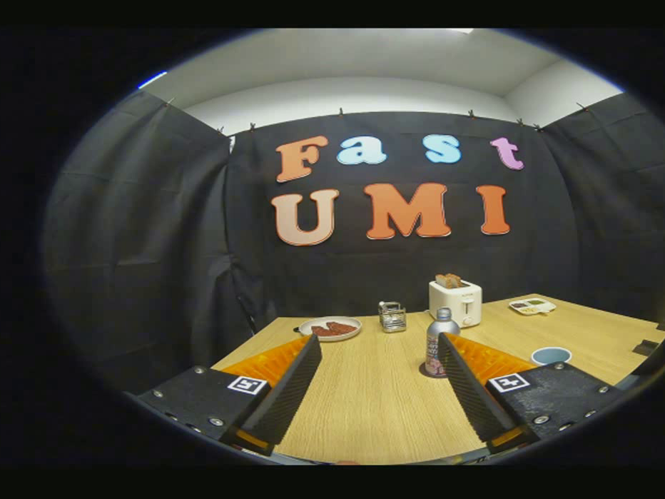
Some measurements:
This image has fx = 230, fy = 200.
Relative to the camera, point [390, 275] sits at a depth of 91.1 cm.
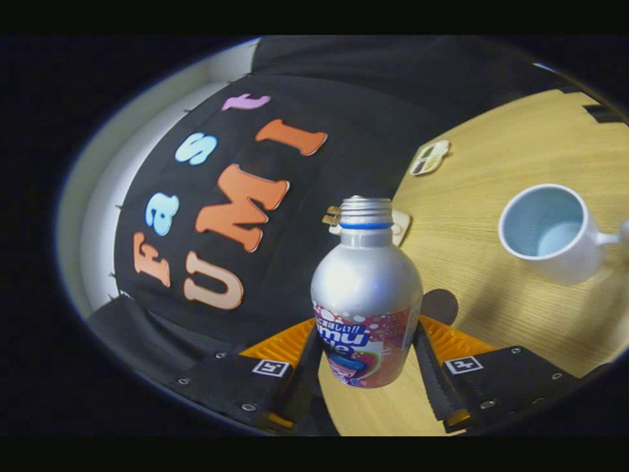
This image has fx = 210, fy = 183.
Relative to the camera, the bottle seen at [366, 288] sits at a depth of 8.6 cm.
